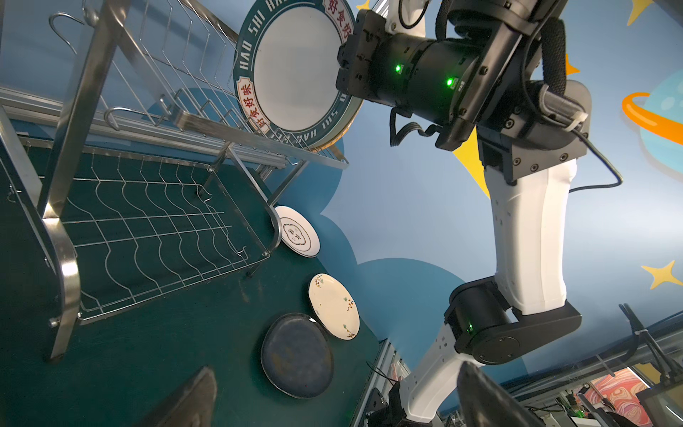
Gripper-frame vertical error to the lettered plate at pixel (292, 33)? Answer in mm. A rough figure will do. 177 mm up
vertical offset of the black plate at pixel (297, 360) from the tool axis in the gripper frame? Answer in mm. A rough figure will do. 346 mm down
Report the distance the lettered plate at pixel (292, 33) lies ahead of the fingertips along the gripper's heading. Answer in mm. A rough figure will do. 360 mm
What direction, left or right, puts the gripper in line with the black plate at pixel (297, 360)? left
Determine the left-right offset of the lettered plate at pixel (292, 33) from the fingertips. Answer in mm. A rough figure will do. 56 mm to the left
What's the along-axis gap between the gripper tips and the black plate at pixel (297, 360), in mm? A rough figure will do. 277 mm
